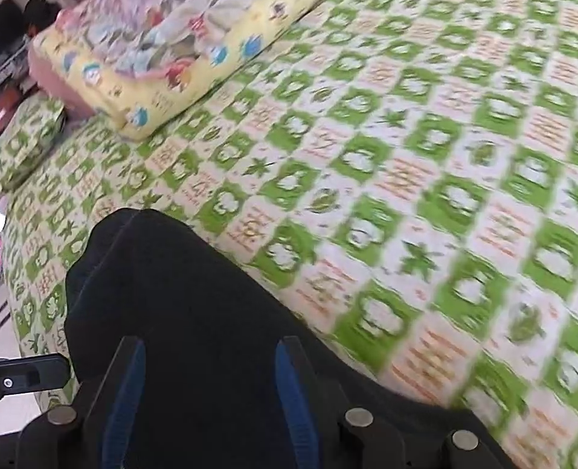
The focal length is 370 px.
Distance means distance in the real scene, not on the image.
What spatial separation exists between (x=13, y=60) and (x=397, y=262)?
2679mm

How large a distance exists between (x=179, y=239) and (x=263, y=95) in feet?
0.70

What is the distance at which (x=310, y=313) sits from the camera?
0.21m

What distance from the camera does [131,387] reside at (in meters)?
0.09

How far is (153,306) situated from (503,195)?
22.6 cm

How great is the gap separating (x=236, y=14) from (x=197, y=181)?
8.58 inches

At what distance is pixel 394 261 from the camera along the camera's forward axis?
8.46 inches

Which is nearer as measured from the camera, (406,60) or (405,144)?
(405,144)

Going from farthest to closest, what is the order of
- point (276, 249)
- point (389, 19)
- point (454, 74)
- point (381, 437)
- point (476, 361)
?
point (389, 19)
point (454, 74)
point (276, 249)
point (476, 361)
point (381, 437)

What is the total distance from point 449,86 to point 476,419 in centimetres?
24.7

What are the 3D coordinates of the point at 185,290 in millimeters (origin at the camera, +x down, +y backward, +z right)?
(31, -196, -56)

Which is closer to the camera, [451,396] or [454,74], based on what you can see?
[451,396]

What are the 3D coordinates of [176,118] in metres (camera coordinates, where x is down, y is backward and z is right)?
(-0.138, -0.403, -0.127)

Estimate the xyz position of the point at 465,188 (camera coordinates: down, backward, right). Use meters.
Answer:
(-0.030, -0.223, 0.117)

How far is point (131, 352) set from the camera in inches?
3.84

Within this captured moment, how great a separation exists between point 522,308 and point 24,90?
2551mm

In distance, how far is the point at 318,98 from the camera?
0.33 metres

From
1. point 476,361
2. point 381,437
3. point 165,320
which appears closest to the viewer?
point 381,437

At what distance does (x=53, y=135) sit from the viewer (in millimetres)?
498

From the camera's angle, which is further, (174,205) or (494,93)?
(174,205)

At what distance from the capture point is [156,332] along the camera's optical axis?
0.19 m

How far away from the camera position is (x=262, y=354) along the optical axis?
6.75 inches

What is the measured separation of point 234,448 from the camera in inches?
6.07
